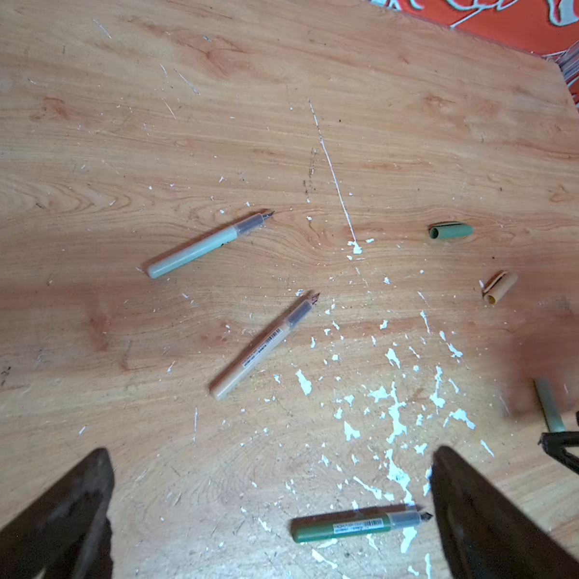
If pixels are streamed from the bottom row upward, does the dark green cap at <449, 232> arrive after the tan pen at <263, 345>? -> yes
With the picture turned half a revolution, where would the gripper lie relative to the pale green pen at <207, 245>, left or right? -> left
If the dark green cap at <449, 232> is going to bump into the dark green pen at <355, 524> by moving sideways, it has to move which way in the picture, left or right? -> left
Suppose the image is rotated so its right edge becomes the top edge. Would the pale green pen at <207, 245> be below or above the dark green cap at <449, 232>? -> below
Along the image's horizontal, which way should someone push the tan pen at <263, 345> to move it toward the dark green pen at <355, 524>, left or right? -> right
